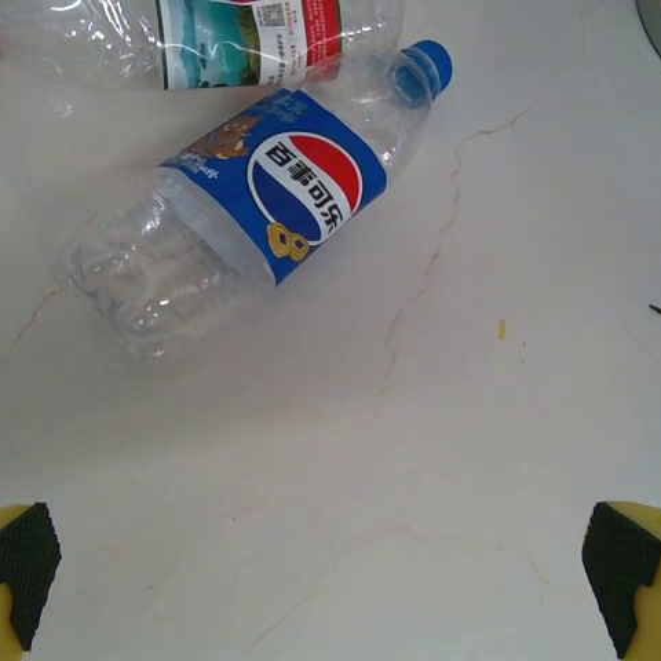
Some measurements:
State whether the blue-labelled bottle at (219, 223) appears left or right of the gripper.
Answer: Left!
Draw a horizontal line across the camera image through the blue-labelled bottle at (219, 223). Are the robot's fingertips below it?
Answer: Yes.
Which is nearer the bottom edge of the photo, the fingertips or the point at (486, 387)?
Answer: The fingertips.
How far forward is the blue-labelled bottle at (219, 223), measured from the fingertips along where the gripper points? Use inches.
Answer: Roughly 5.6 inches.
